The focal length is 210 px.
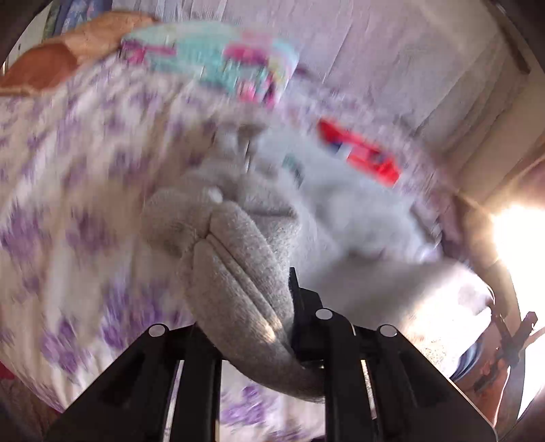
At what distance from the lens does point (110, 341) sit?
98mm

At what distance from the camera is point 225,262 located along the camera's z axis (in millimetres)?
81

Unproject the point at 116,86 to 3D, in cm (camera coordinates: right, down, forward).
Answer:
(-27.9, -24.7, 23.7)

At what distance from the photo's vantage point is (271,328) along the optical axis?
0.071m

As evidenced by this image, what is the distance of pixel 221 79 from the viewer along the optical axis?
0.363 m

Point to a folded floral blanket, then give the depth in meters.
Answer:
(218, 65), 0.344 meters

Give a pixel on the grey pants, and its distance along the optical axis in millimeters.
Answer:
[238, 258], 82 millimeters

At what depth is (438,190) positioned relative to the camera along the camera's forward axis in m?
0.747

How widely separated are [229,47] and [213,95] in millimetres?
127

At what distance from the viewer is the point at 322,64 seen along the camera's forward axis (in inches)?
24.42

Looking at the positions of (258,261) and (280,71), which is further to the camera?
(280,71)

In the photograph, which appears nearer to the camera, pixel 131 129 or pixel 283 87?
pixel 131 129

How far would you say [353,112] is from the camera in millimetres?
658

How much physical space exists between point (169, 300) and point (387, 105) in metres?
0.934

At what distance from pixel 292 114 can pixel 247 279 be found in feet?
1.620

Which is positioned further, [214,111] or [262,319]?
[214,111]

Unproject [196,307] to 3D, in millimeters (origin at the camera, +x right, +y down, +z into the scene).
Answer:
(-30, 34, 76)

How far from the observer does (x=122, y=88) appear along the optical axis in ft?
0.795

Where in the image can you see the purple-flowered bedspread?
[61,190]

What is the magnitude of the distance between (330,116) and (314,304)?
0.674 m
